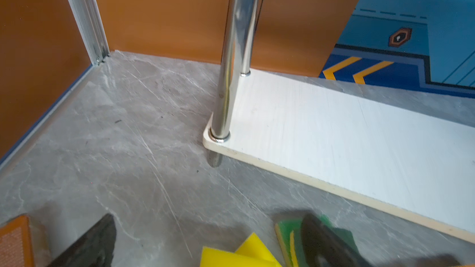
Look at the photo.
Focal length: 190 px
Q1. Hey, the gripper's getting a bit close to the orange-brown labelled block at x=4, y=253 — which way should it scoot sideways to line up?
A1. Left.

Q2. Based on this camera view, which vertical direction (down or up) decreases the gripper's distance from the orange-brown labelled block at x=4, y=253?
A2. Down.

